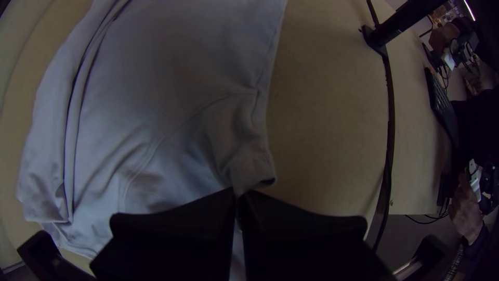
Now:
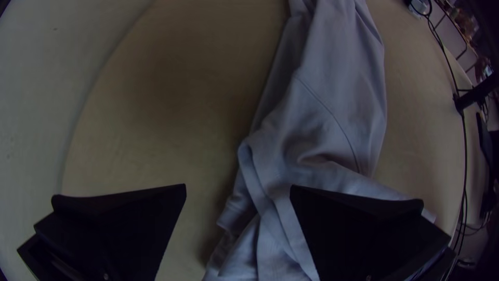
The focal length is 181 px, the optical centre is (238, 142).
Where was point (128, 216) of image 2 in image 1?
on the gripper
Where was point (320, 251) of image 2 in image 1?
on the gripper
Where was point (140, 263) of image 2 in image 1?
on the gripper
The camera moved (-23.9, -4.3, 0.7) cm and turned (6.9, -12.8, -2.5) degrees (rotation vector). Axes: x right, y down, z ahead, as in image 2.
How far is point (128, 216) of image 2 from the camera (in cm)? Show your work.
In image 1: it moves with the camera, so can't triangulate
Depth ≈ 5.1 cm
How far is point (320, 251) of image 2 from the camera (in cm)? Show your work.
In image 1: it moves with the camera, so can't triangulate
Depth ≈ 6.7 cm
